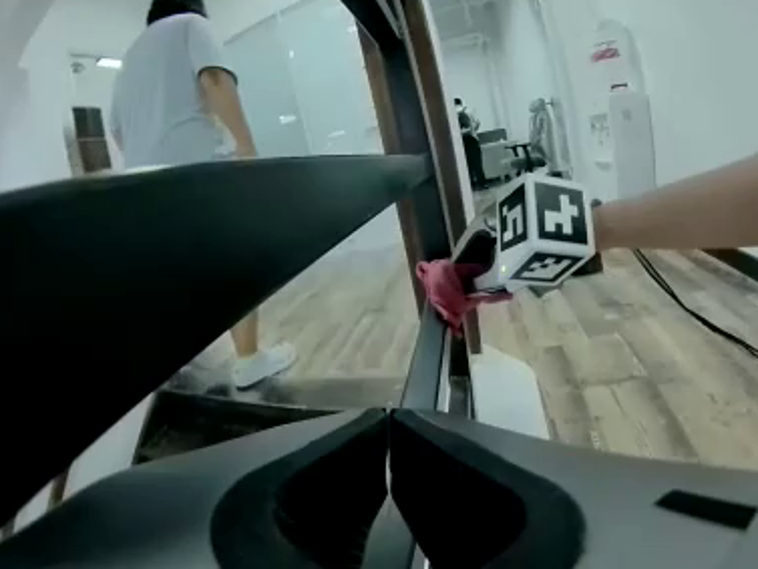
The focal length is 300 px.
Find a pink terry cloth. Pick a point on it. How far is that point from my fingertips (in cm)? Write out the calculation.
Where the fingertips would meet: pixel (411, 403), depth ≈ 11.0 cm
Pink terry cloth: pixel (445, 280), depth ≈ 38.9 cm
Ahead = object depth − fingertip depth = 38.9 − 11.0 = 27.9 cm
Right of the fingertips ≈ 6.2 cm
Down from the fingertips ≈ -3.1 cm
Distance = √(ahead² + right² + down²) = √(27.9² + 6.2² + (-3.1)²) = 28.7 cm
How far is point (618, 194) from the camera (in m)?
1.600
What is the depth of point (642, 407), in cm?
59.0
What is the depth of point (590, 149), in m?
1.799
